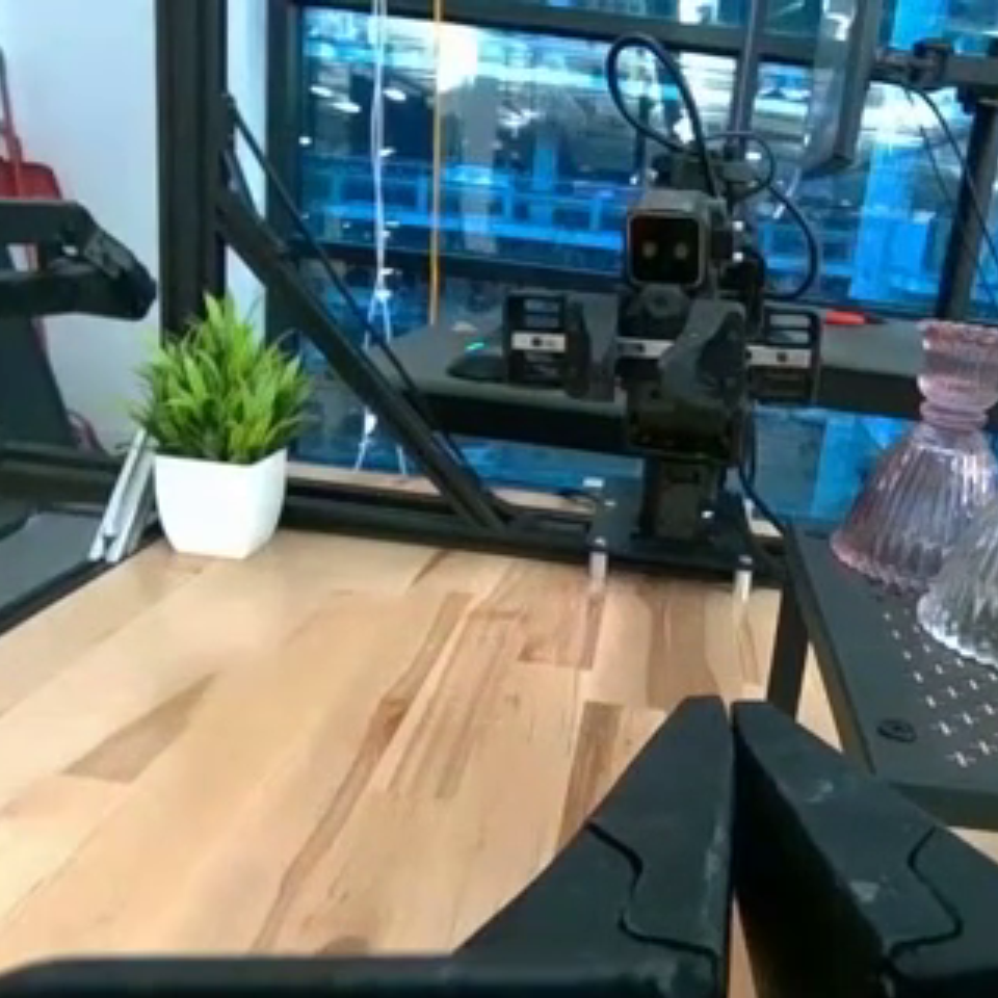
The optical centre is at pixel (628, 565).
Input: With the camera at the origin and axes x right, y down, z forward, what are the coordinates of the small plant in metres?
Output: -0.277, -0.123, 0.660
